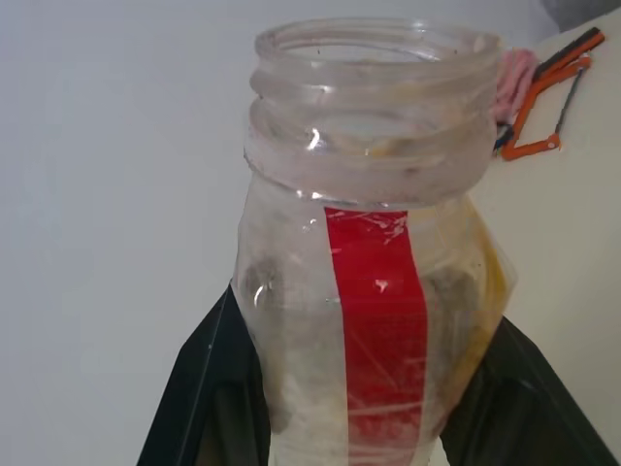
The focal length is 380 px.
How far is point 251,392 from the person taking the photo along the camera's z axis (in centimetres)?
6.3

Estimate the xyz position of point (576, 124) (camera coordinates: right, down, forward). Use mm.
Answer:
(299, -125, 427)

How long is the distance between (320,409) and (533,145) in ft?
1.599

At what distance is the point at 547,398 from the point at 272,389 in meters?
0.045

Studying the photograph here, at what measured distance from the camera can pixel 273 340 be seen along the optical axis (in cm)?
6.4

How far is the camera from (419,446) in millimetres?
71

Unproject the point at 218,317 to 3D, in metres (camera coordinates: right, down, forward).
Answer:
(-0.017, 0.015, 0.070)

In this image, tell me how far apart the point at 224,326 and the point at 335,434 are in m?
0.028

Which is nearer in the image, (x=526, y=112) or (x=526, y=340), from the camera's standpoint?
(x=526, y=340)

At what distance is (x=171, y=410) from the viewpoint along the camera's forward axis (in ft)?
0.189

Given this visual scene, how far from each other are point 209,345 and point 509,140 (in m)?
0.533

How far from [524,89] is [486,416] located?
0.606 m

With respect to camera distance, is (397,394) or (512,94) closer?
(397,394)

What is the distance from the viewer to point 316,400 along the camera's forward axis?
66 millimetres

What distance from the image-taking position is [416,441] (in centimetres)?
7.0

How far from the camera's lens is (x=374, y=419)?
6.6cm

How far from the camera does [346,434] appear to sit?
0.225ft

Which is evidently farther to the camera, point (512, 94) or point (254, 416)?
point (512, 94)

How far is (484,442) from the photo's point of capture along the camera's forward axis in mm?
66

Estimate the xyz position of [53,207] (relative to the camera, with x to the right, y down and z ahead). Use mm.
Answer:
(-296, -33, 435)
